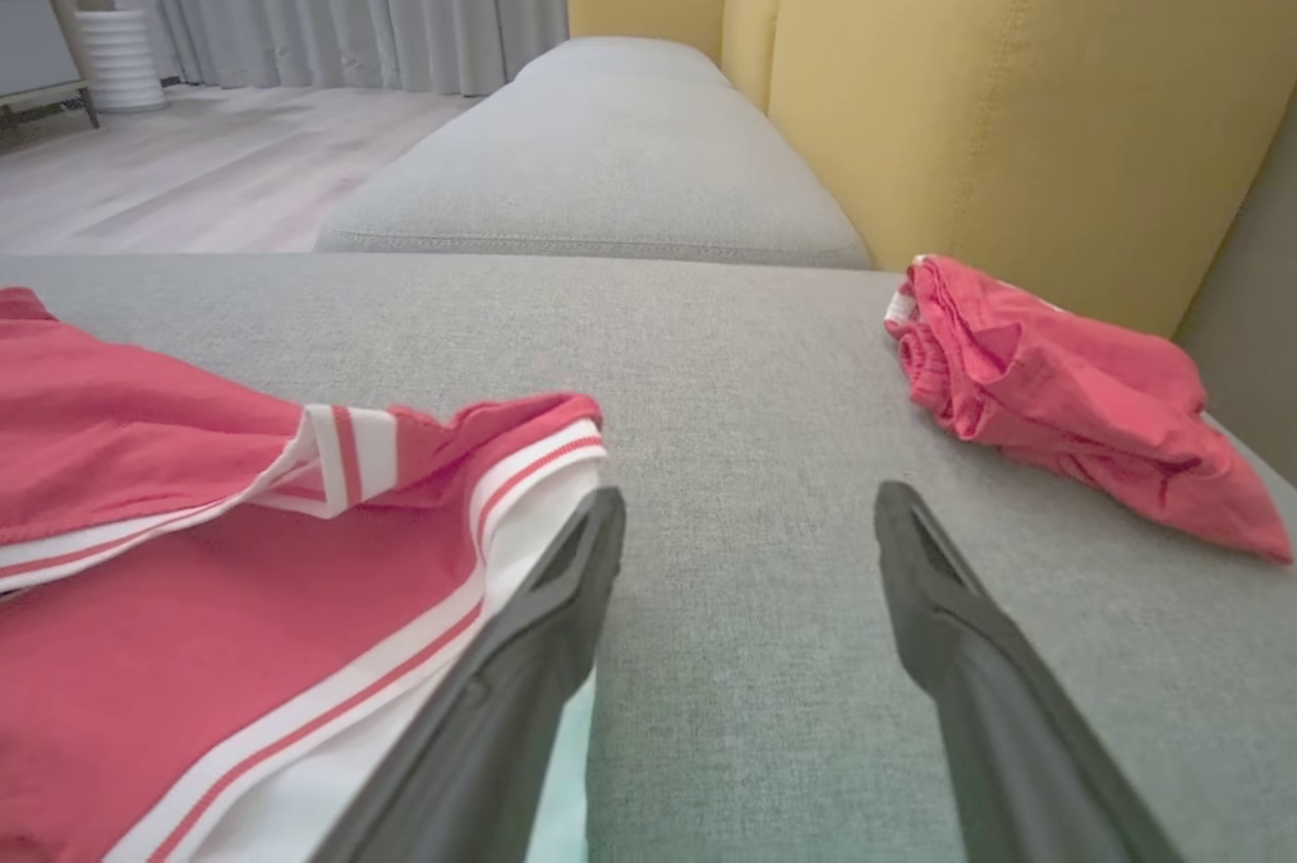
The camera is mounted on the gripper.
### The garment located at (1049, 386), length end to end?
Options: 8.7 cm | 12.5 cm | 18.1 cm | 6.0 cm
18.1 cm

